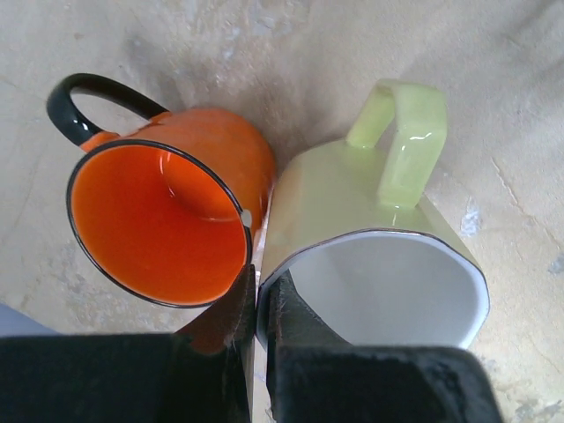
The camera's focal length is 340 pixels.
1. In a list sorted by increasing x-coordinate, would an object exactly at the image centre come before or after the orange mug located at (168, 221)?
After
2. If the image were flipped only top to bottom, which side of the pale yellow-green mug located at (378, 256) would the orange mug located at (168, 221) be on, right or left?
Left
